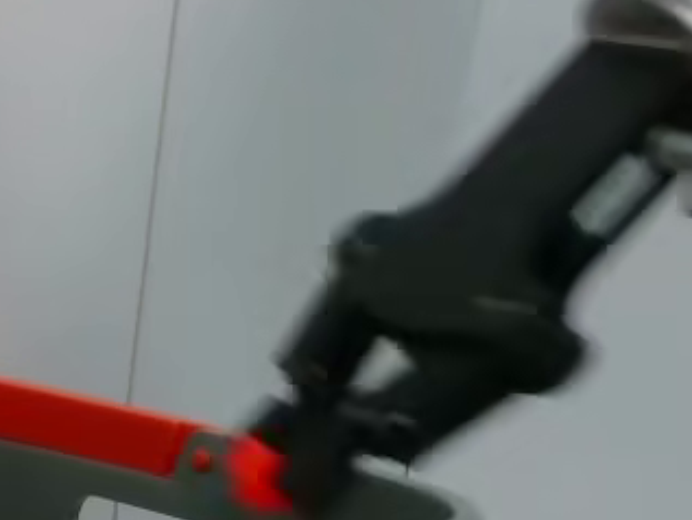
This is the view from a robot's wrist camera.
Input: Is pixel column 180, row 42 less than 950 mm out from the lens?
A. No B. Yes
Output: B
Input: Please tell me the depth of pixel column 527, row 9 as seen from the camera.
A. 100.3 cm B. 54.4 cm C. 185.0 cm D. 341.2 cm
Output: A
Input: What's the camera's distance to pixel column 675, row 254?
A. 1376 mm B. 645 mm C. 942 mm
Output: C
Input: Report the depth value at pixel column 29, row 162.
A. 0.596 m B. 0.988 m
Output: A
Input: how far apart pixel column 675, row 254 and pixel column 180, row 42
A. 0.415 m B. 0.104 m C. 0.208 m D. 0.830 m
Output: A
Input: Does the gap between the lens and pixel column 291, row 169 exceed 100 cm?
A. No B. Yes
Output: A
